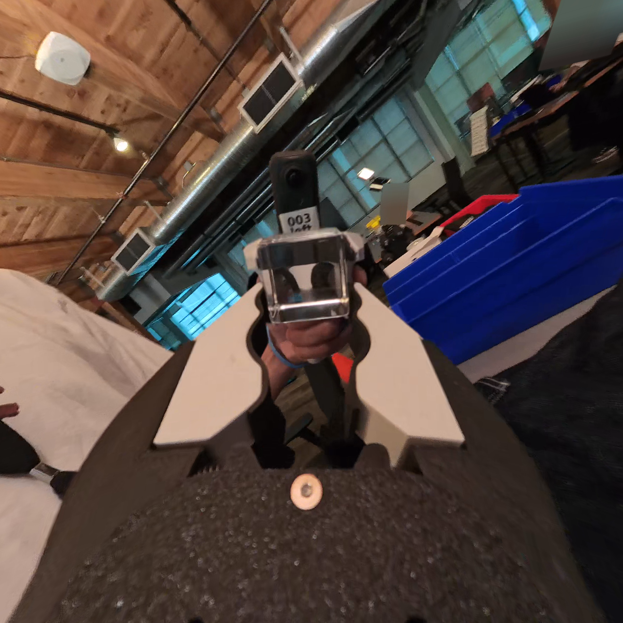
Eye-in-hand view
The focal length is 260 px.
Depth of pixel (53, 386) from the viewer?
26.0 cm.
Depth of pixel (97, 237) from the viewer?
407.2 cm.
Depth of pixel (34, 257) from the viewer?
322.9 cm.
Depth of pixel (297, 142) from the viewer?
474.1 cm.
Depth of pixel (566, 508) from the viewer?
15.4 cm.
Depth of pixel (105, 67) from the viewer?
184.6 cm.
